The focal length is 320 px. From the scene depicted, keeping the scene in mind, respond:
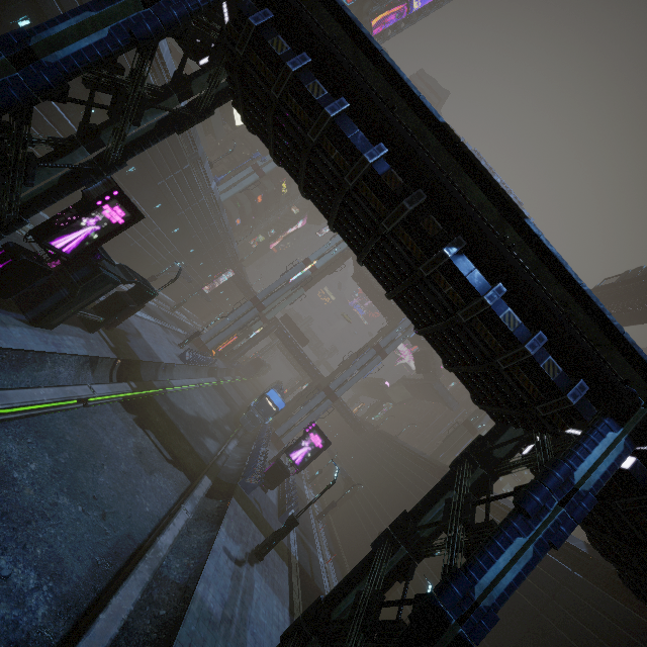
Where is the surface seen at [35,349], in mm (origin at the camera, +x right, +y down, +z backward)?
(-10634, 953, -11961)

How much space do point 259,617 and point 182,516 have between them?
4.82 meters

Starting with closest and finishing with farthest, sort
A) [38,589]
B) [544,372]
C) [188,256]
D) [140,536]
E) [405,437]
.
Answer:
[544,372], [38,589], [140,536], [188,256], [405,437]

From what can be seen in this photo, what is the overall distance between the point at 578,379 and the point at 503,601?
4.59 meters

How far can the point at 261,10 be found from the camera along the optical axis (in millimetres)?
7227

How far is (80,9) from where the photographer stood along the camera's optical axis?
6.80 metres

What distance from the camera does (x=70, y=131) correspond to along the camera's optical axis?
69.4ft

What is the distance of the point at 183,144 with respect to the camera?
95.1 feet

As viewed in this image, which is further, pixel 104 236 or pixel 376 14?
pixel 376 14

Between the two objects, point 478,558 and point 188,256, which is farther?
point 188,256

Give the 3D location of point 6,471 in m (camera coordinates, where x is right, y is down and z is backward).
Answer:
(-8.77, 4.10, -8.95)

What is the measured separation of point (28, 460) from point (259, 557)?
10821 millimetres

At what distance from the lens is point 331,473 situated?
53.8 metres

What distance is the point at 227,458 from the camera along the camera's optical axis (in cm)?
2347

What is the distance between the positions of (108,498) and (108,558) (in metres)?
2.25

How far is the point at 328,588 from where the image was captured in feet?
70.2

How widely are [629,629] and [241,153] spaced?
6957cm

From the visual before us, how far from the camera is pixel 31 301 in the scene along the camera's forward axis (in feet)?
42.4

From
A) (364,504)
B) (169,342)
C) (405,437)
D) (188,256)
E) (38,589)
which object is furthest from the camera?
(405,437)

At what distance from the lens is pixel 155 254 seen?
3938 centimetres

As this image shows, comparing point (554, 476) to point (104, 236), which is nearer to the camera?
point (554, 476)

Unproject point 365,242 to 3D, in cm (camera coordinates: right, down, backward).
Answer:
(110, -213, -847)

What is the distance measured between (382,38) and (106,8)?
59604 mm
